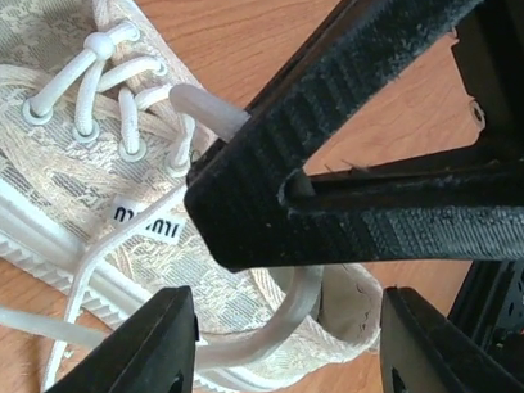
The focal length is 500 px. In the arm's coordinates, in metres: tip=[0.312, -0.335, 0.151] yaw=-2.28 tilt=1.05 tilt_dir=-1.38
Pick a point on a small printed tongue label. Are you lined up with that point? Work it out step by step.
Small printed tongue label: pixel (166, 227)
Where the gripper would land if lowered straight down: (289, 318)
Offset right in the picture ≈ 0.022 m, ignoring height (the point only appears left of the landing spot because of the viewpoint)
Offset up in the picture ≈ 0.027 m
Picture right, in the arm's axes = (cos(yaw), sin(yaw)) = (cos(-2.28), sin(-2.28)) = (-0.651, -0.759)
Picture up, in the arm's axes = (-sin(yaw), cos(yaw)) = (0.759, -0.651)
Move = offset right × picture right + offset up × picture up = 0.022 × (-0.651, -0.759) + 0.027 × (0.759, -0.651) = (0.006, -0.034) m
New position = tip + move = (0.312, -0.335) + (0.006, -0.034) = (0.318, -0.369) m
Distance to move = √(0.006² + (-0.034)²) = 0.035 m
Lined up (within 0.02 m)? 0.035 ≥ 0.02, so no
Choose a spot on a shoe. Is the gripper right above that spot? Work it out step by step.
Shoe: pixel (40, 109)
Where the gripper would land if lowered straight down: (289, 318)
Offset right in the picture ≈ -0.020 m
Offset up in the picture ≈ 0.060 m
Picture right, in the arm's axes = (cos(yaw), sin(yaw)) = (cos(-2.28), sin(-2.28)) = (-0.651, -0.759)
Picture up, in the arm's axes = (-sin(yaw), cos(yaw)) = (0.759, -0.651)
Move = offset right × picture right + offset up × picture up = -0.020 × (-0.651, -0.759) + 0.060 × (0.759, -0.651) = (0.059, -0.024) m
New position = tip + move = (0.312, -0.335) + (0.059, -0.024) = (0.371, -0.359) m
Distance to move = √(0.059² + (-0.024)²) = 0.064 m
Lined up (within 0.02 m)? 0.064 ≥ 0.02, so no
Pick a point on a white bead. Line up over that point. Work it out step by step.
White bead: pixel (100, 44)
Where the gripper would land if lowered straight down: (289, 318)
Offset right in the picture ≈ -0.008 m
Offset up in the picture ≈ 0.084 m
Picture right, in the arm's axes = (cos(yaw), sin(yaw)) = (cos(-2.28), sin(-2.28)) = (-0.651, -0.759)
Picture up, in the arm's axes = (-sin(yaw), cos(yaw)) = (0.759, -0.651)
Move = offset right × picture right + offset up × picture up = -0.008 × (-0.651, -0.759) + 0.084 × (0.759, -0.651) = (0.069, -0.049) m
New position = tip + move = (0.312, -0.335) + (0.069, -0.049) = (0.381, -0.384) m
Distance to move = √(0.069² + (-0.049)²) = 0.085 m
Lined up before moving (within 0.02 m)? 0.085 ≥ 0.02, so no
